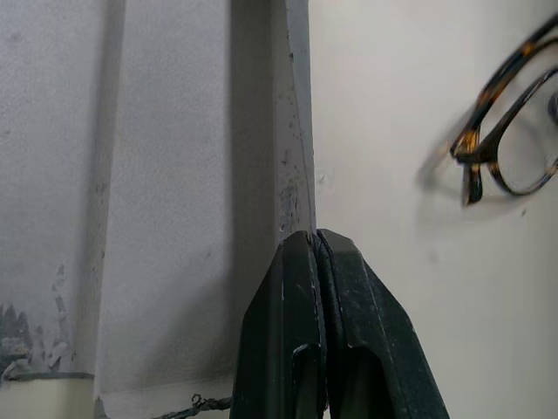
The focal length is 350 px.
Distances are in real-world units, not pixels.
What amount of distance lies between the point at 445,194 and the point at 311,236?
0.263 feet

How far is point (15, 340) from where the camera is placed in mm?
97

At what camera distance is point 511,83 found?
0.15 m

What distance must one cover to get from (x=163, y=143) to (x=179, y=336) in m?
0.06

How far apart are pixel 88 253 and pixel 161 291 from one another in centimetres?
2.5

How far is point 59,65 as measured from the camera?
0.12m

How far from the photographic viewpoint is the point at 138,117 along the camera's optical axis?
11.5 cm

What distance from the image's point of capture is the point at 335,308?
6.5 cm

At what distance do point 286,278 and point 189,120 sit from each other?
0.231ft

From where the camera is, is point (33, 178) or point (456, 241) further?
point (456, 241)

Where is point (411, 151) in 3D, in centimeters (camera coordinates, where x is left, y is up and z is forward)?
(-5.5, 2.5, 14.1)

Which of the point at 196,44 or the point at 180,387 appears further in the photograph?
the point at 196,44

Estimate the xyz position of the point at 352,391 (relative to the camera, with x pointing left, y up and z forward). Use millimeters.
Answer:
(-13, -32, 61)

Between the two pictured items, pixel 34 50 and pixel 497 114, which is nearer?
pixel 34 50

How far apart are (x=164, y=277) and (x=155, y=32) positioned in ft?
0.28

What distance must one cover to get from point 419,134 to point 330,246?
89 millimetres

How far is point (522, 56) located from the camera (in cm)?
15.5

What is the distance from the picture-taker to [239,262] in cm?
10.6

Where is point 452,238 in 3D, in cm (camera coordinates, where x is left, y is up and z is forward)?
(-7.0, -1.1, 13.7)

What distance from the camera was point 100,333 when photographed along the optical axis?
0.316ft

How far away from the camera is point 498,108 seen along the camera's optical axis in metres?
0.15
